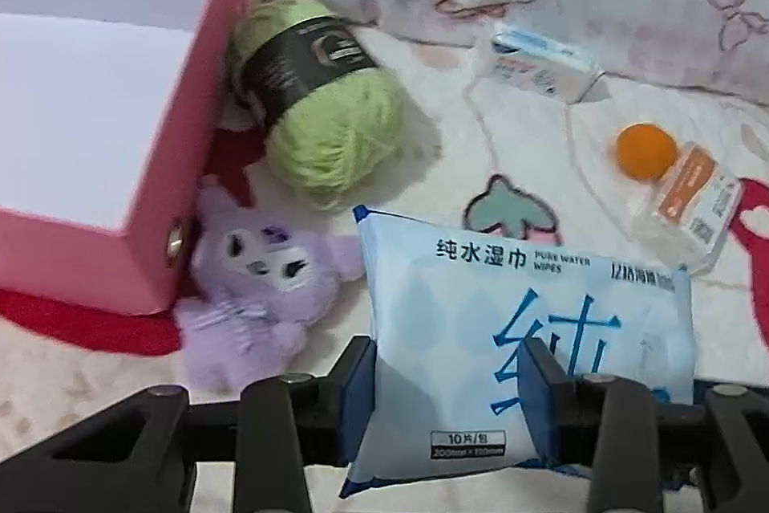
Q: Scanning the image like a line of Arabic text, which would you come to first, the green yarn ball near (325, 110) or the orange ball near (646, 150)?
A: The orange ball.
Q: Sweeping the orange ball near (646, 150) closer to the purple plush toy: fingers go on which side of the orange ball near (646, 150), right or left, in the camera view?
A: Right.
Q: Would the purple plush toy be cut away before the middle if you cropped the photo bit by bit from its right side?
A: No.
